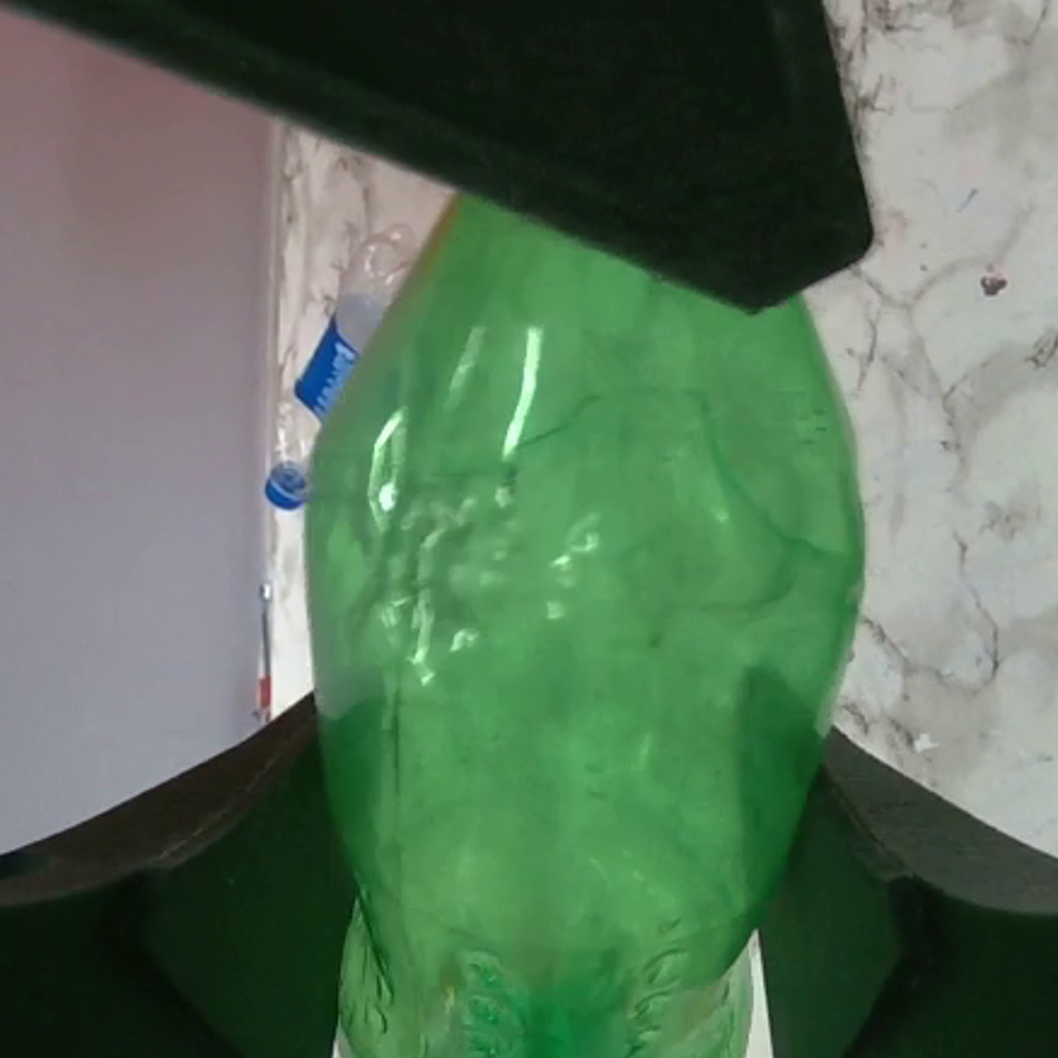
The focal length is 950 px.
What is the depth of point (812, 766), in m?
0.10
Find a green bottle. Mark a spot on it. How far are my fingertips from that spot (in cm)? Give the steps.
Where the fingertips would meet: pixel (559, 692), depth ≈ 14.9 cm
Green bottle: pixel (585, 522), depth ≈ 9.5 cm
Forward = object depth - fingertip depth = 9.5 - 14.9 = -5.4 cm
Right of the fingertips ≈ 0.5 cm
Down from the fingertips ≈ -2.4 cm
Distance = sqrt(forward^2 + right^2 + down^2) = sqrt((-5.4)^2 + 0.5^2 + (-2.4)^2) = 5.9 cm
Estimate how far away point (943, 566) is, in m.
0.35
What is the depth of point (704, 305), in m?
0.10
